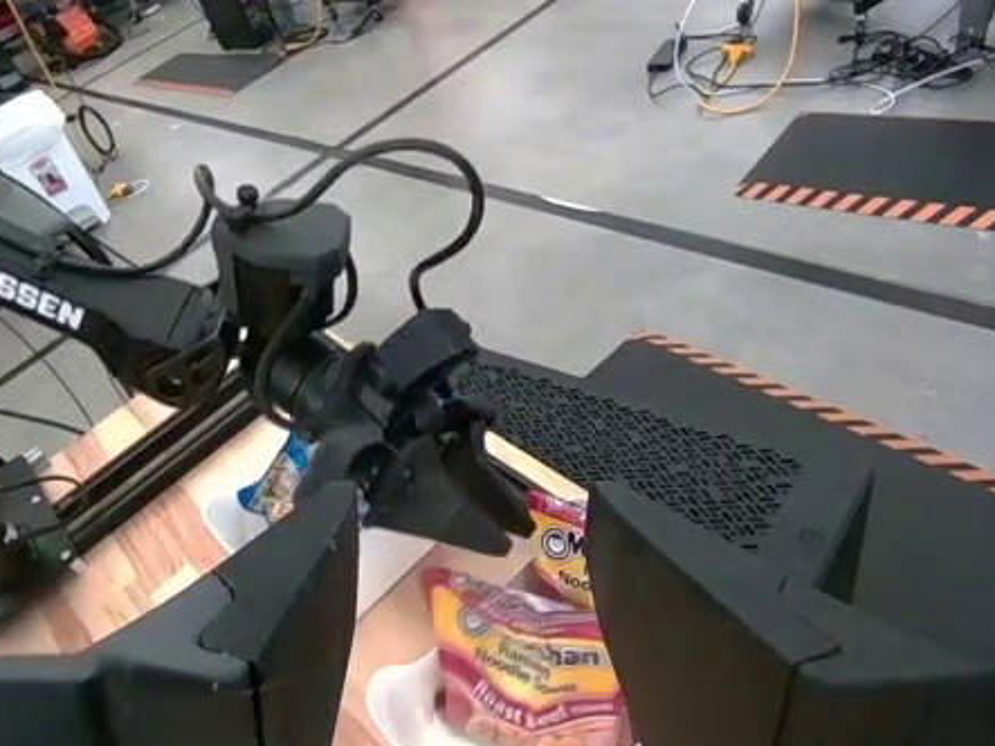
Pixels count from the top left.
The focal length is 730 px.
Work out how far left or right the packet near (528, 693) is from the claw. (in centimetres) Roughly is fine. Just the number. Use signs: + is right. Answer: 6
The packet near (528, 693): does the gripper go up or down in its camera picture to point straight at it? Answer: down
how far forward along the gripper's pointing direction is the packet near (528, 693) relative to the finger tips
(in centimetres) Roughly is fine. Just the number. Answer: 23
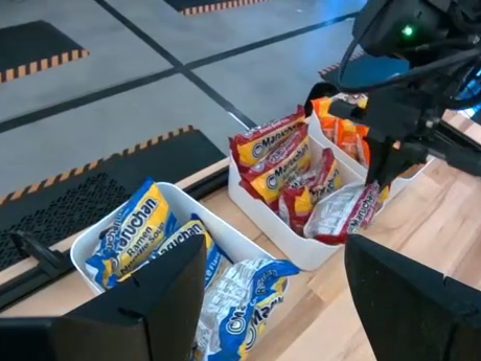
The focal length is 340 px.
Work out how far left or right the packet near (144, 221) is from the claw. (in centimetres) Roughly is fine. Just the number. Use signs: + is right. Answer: -12
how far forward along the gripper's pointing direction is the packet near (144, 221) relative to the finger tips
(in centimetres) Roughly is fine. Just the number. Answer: 22
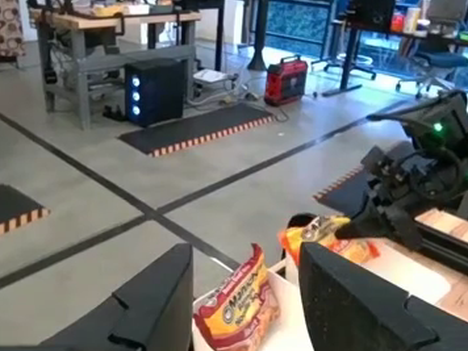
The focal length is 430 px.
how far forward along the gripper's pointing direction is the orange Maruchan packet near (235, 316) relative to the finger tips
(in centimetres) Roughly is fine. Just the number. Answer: 31
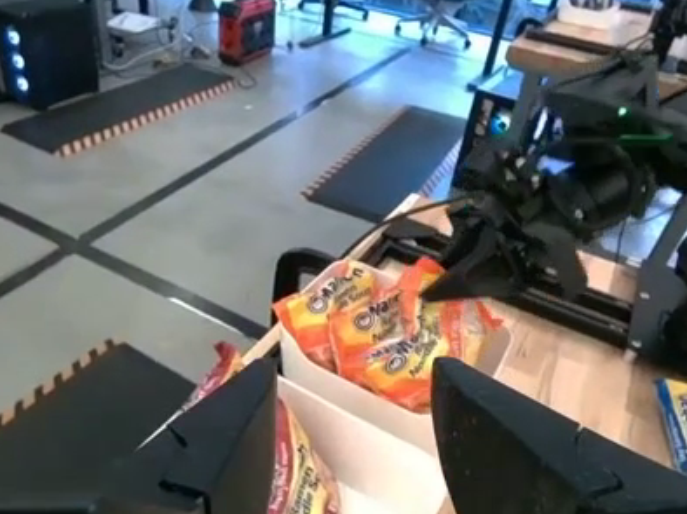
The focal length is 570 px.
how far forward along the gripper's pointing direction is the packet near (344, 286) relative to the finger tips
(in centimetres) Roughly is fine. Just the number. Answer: 41
